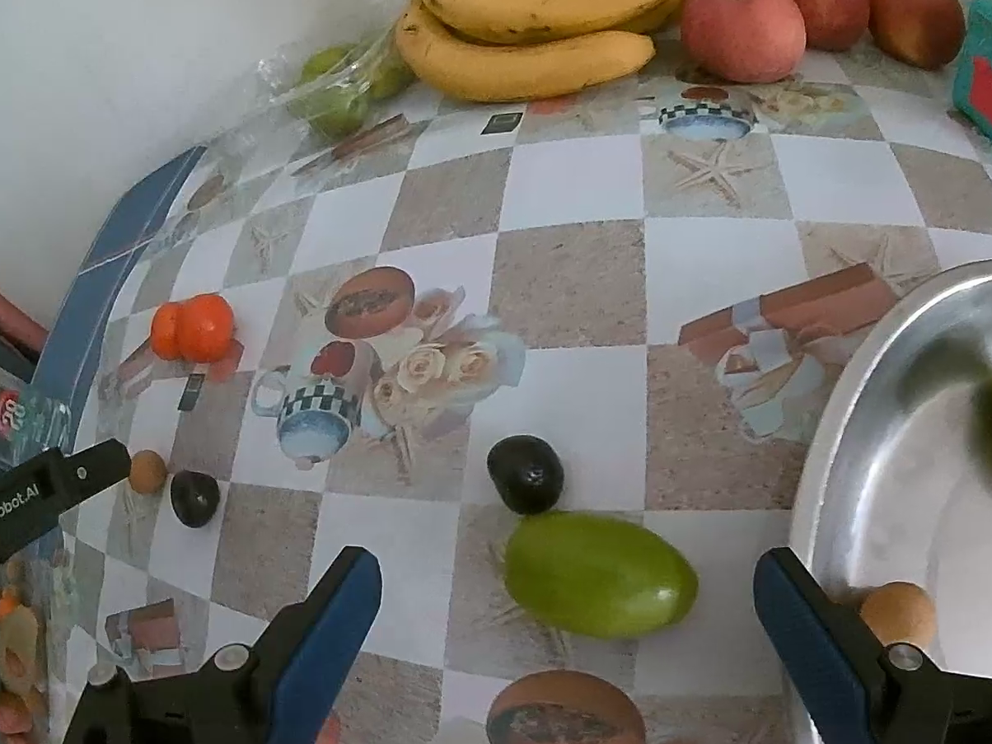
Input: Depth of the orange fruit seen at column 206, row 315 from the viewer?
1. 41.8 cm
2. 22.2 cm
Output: 2. 22.2 cm
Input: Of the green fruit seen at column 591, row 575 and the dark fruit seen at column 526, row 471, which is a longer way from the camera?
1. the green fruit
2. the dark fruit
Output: 2. the dark fruit
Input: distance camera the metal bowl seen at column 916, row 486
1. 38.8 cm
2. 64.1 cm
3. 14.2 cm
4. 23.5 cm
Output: 3. 14.2 cm
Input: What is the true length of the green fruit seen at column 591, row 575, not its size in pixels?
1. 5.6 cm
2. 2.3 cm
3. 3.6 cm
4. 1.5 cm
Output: 1. 5.6 cm
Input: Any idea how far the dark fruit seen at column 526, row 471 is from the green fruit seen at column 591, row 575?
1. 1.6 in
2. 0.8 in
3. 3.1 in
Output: 1. 1.6 in
